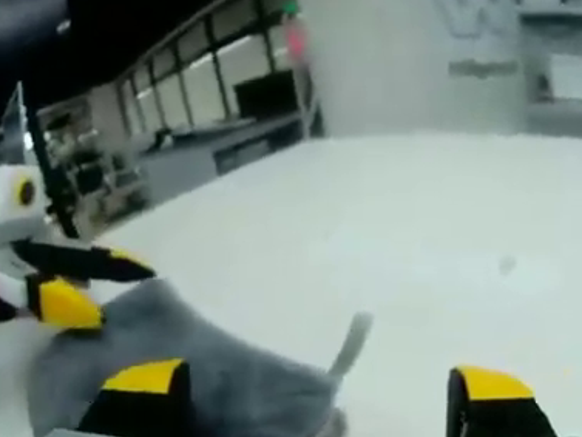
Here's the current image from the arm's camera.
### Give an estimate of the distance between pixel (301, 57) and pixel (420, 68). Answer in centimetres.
94.2

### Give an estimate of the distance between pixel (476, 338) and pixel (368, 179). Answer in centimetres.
40.0

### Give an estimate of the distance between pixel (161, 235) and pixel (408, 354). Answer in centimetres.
45.8

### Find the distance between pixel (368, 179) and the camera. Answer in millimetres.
555

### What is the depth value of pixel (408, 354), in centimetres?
19.2

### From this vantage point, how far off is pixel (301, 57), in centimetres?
240.5

